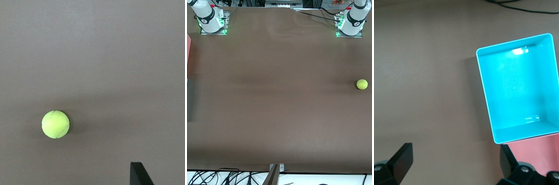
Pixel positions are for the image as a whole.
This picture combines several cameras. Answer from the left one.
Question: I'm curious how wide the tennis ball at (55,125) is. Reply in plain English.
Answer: Side to side, the width of the tennis ball at (55,125) is about 6.5 cm.

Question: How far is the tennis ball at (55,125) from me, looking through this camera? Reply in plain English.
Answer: Looking through the camera, the tennis ball at (55,125) is about 51.0 cm away.

